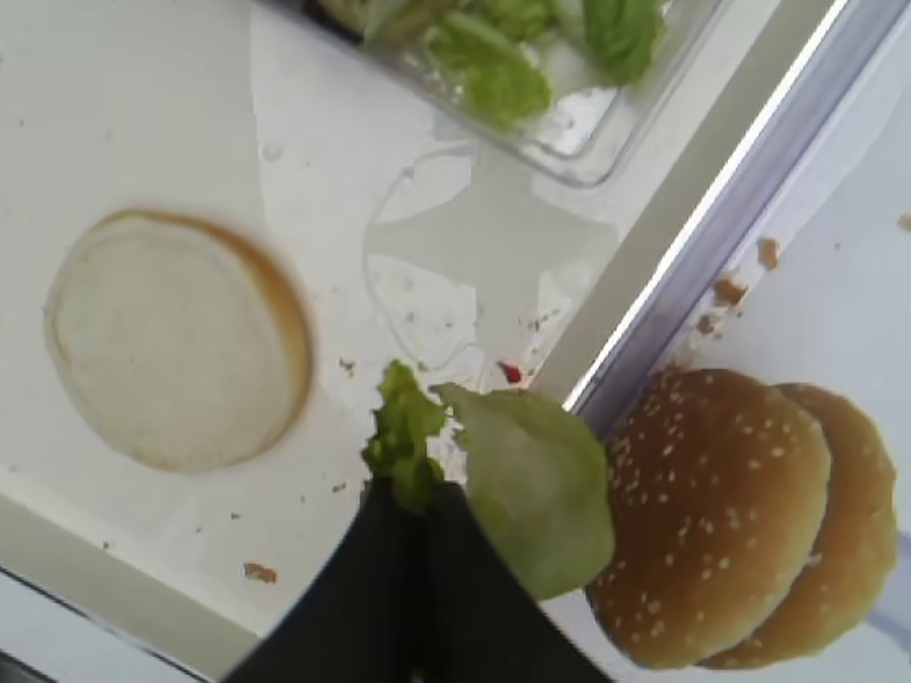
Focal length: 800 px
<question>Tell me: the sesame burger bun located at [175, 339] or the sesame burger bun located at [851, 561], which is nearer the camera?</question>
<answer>sesame burger bun located at [851, 561]</answer>
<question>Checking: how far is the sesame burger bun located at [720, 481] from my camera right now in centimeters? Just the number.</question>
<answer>19.8</answer>
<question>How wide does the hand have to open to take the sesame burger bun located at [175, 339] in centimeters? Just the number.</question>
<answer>9.4</answer>
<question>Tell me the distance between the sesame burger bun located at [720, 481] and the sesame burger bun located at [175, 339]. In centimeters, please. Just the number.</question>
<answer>17.9</answer>
